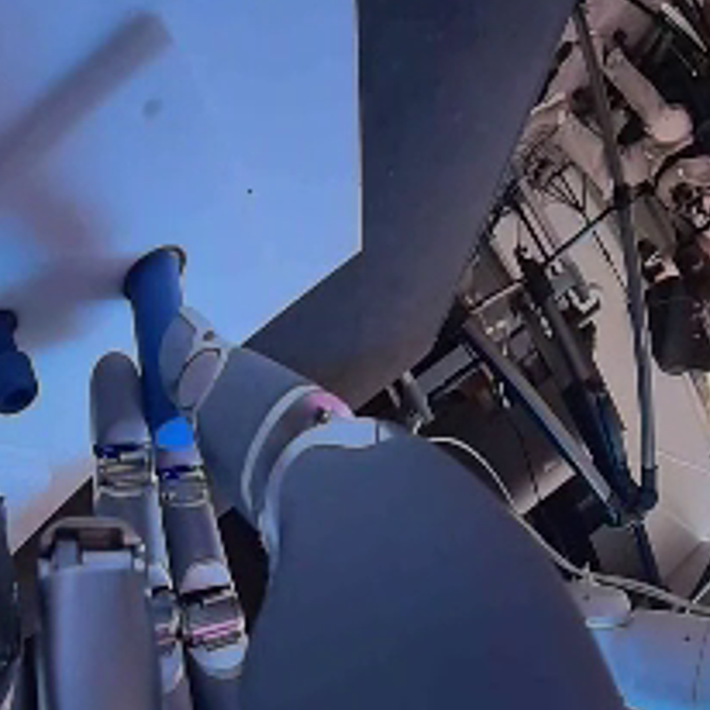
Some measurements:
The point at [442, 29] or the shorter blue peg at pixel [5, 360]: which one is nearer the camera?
The shorter blue peg at pixel [5, 360] is nearer.
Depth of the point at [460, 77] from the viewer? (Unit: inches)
I'd estimate 7.4 in.
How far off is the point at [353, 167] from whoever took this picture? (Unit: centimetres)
It's 19.0 cm away.
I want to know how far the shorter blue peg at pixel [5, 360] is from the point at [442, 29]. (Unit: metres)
I'd say 0.161 m.
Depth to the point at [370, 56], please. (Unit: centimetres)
Roughly 14.7 cm from the viewpoint.
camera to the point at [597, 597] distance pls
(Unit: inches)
It's roughly 17.0 in from the lens.
